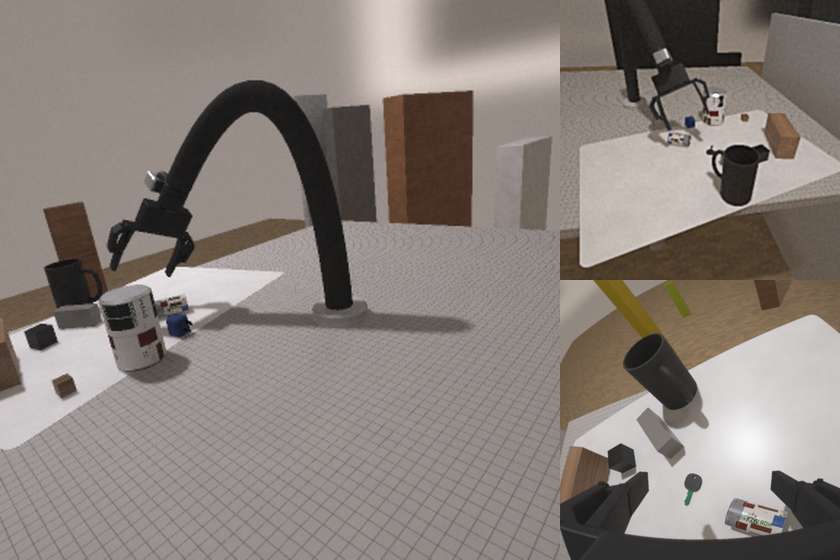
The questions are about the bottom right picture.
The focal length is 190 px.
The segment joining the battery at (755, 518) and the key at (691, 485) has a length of 99 mm.
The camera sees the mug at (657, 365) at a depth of 229 mm.
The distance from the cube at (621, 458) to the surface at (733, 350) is 264 mm.
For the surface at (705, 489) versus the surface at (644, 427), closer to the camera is the surface at (705, 489).
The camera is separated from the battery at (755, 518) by 166 mm.
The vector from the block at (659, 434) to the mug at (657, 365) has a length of 92 mm.
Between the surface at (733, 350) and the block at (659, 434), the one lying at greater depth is the surface at (733, 350).
